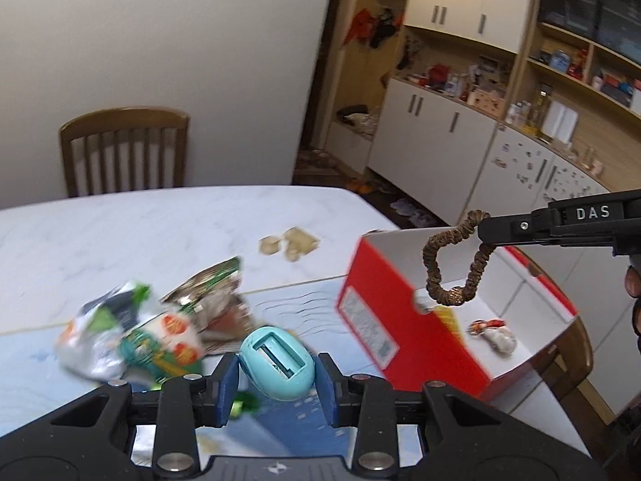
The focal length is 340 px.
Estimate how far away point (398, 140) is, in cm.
230.0
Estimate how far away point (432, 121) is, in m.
1.990
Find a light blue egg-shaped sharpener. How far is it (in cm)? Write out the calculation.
Pixel: (273, 359)
Edges: (251, 333), (303, 395)
Size in pixels = sqrt((303 - 251)**2 + (395 - 333)**2) = 81 px
True size ~ 3.6 cm
Distance from the camera = focal length * true size / size in pixels = 340 * 3.6 / 81 = 15.1 cm
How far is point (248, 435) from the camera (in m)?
0.278
